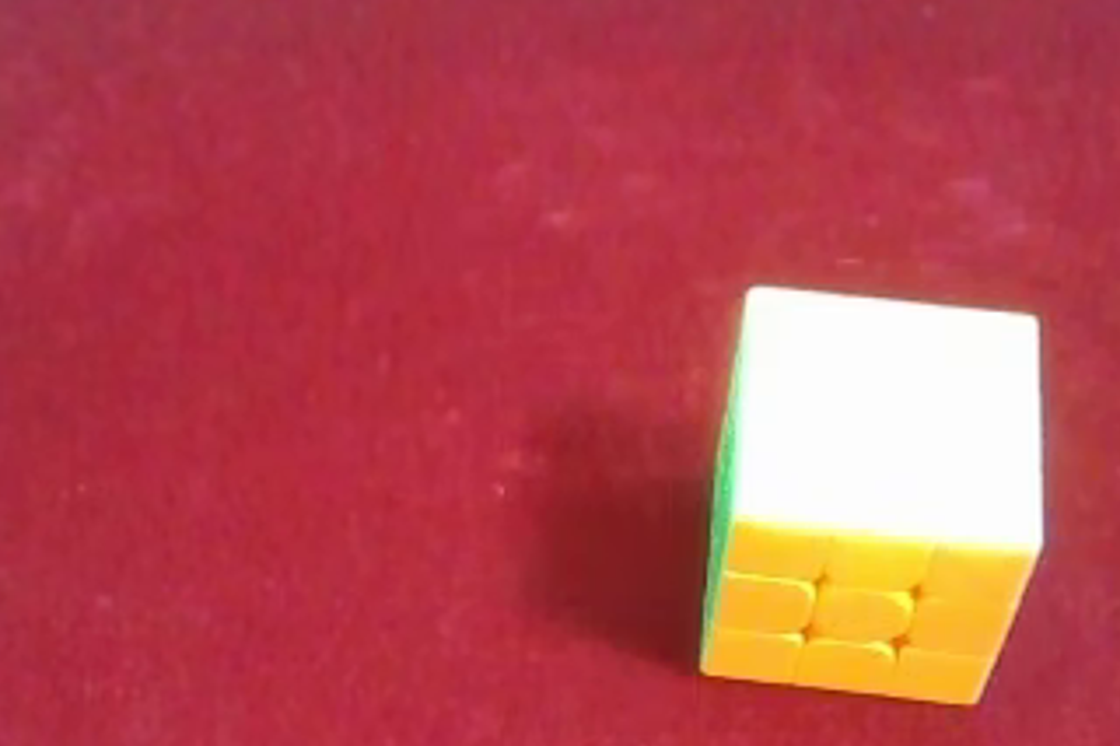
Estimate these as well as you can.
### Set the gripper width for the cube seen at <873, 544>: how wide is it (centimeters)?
5.7cm

